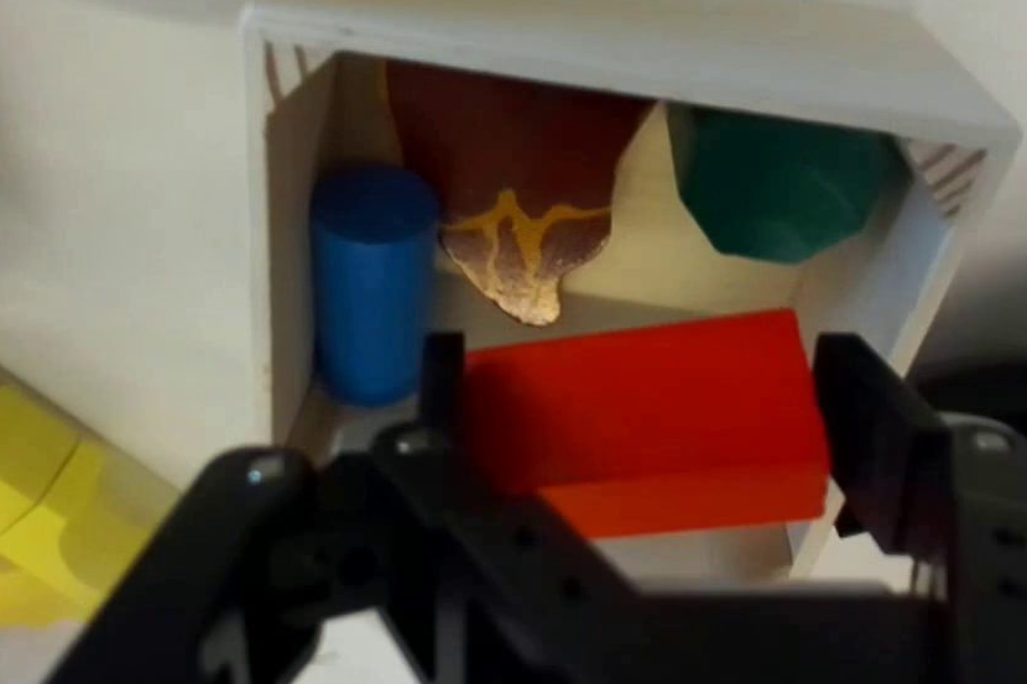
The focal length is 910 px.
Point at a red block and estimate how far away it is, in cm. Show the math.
Position in the image: (648, 452)
Edge pixels: (629, 329), (656, 534)
Apparent size = √((656 - 629)² + (534 - 329)²) = 207 px
Actual size ≈ 3.5 cm
Depth = focal length · actual size / apparent size = 910 · 3.5 / 207 = 15.4 cm
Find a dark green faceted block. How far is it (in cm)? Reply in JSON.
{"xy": [778, 186], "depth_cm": 18.0}
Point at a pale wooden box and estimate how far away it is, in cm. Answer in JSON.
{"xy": [624, 37], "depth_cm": 16.3}
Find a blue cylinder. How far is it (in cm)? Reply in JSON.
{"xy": [375, 296], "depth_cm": 20.4}
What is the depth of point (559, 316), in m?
0.248
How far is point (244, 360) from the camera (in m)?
0.270
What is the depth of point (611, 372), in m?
0.157
